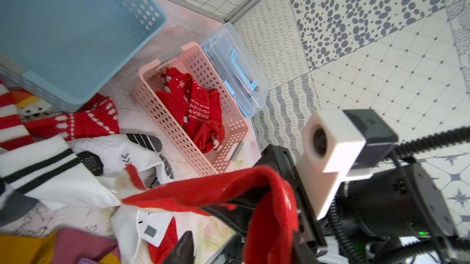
**Question:** If you pull the white sock at 42,169 toward the centre of the photo, on which side of it are you, left or right?
**Answer:** Right.

**Question:** Suppose a robot must pull the white sock at 42,169, not push it, so it lines up with the image centre. Which side of the white sock at 42,169 should the gripper hold, right or left?
**Answer:** Right.

